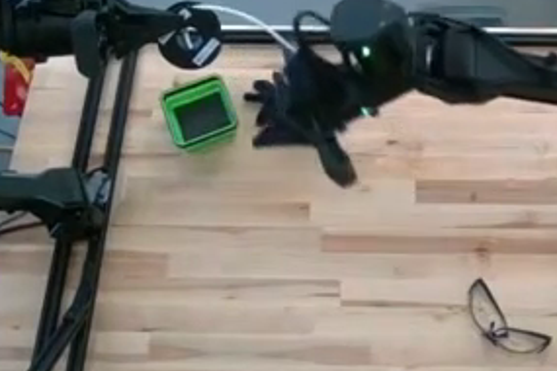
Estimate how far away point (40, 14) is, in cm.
59.1
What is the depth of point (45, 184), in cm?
90.0
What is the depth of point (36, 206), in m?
0.887
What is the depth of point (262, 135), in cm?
71.4
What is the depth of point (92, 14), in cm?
54.1
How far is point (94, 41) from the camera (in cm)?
54.6
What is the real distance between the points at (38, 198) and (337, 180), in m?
0.483
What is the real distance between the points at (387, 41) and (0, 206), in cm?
59.7
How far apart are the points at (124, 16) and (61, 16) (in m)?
0.057
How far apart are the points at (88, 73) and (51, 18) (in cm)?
8.5
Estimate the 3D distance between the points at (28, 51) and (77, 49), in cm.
9.0
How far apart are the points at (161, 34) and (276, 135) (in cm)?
16.6
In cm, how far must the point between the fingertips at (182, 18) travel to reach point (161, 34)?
2.9
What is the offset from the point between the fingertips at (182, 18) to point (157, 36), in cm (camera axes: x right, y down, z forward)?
-2.3, 2.0, -1.2
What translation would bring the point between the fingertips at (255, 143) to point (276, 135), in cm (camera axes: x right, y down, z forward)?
2.7, -0.9, -1.9
